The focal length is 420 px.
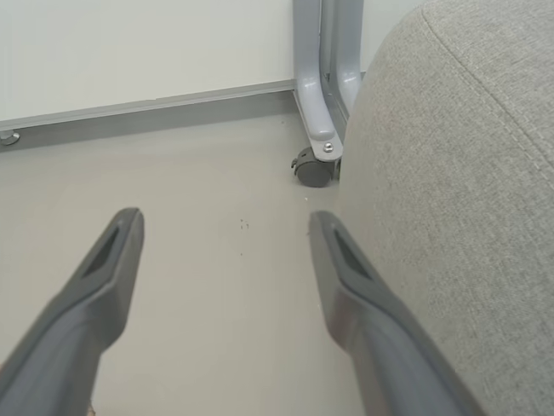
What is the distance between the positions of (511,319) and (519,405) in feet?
0.104

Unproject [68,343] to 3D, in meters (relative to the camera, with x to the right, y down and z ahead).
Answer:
(-0.035, 0.023, 0.067)

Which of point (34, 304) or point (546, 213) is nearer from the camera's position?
point (546, 213)

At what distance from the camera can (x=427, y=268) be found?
0.241 m

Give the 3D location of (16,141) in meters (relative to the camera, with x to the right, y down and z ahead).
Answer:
(-0.525, -0.134, 0.768)

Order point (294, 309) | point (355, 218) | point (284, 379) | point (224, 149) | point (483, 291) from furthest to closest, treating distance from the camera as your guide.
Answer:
point (224, 149)
point (294, 309)
point (284, 379)
point (355, 218)
point (483, 291)

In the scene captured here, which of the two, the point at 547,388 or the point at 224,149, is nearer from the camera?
the point at 547,388

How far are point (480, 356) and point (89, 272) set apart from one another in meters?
0.176

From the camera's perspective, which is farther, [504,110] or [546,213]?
[504,110]

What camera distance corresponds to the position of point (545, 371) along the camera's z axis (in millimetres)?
168

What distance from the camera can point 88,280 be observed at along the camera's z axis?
8.1cm

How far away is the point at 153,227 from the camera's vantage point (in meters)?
0.607

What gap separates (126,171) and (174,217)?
151 mm

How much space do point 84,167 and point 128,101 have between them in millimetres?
143

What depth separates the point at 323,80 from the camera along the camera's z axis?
0.704 metres

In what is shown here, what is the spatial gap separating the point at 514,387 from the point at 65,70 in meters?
0.703

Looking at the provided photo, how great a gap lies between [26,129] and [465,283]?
852 millimetres

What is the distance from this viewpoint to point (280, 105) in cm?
79.2

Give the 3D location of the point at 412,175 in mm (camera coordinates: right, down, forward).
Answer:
(79, -20, 262)

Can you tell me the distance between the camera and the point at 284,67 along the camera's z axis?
2.311 ft

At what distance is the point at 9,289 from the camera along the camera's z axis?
1.761ft

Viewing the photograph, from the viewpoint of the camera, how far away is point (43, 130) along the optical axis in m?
0.791

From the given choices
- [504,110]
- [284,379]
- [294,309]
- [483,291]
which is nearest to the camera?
[483,291]
